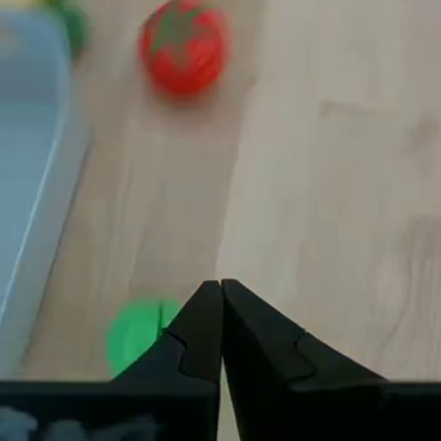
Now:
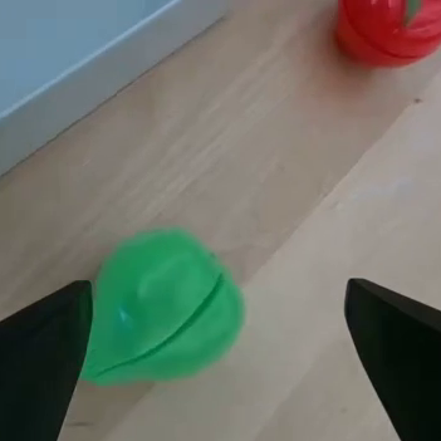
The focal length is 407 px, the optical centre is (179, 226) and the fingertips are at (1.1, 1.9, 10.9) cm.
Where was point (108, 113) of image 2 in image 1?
[65, 250]
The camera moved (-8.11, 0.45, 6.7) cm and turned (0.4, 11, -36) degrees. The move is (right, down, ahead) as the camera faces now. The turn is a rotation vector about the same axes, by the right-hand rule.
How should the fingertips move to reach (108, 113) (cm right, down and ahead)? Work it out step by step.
In image 1: (65, 250)
Lens distortion: small
Corrected for the turn = (65, 250) rotated by (-0.4, -11, 36) degrees = (-12, 153)
Parallax in x = -12 - 108 = -120 px
Pixels from centre = -12 - 179 = -191 px
Depth = (focal length × move right - pixels from centre × move ahead) / parallax = (407 × (-8.11) - (-191) × 6.7) / (-120) = (-3300.77 - (-1279.7)) / (-120) = -2021.07 / (-120) = 16.8 cm
Right of the camera = (x - centre x) × depth / focal length = (108 - 179) × 16.8 / 407 = -2.9 cm
Down from the camera = (y - centre y) × depth / focal length = (113 - 226) × 16.8 / 407 = -4.7 cm
From the fingertips = (right, down, depth) - fingertips = (-2.9, -4.7, 16.8) - (1.1, 1.9, 10.9) = (-4.0, -6.6, 5.9) cm
If I closed now, would that point be between the fingertips? no
